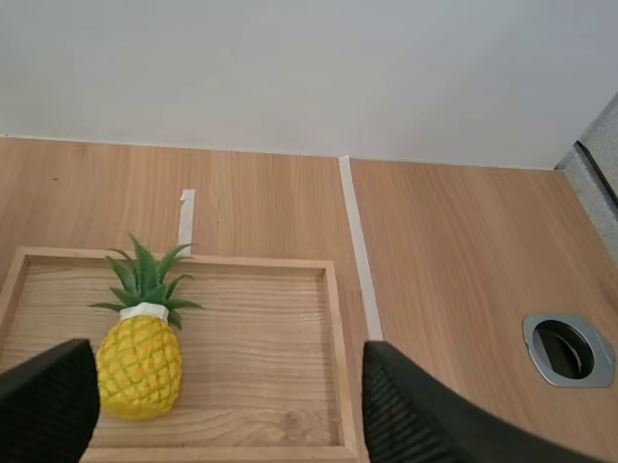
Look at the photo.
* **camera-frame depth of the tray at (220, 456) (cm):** 30.8
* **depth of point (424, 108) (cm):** 48.3
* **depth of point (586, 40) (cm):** 44.0
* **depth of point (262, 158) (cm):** 50.4
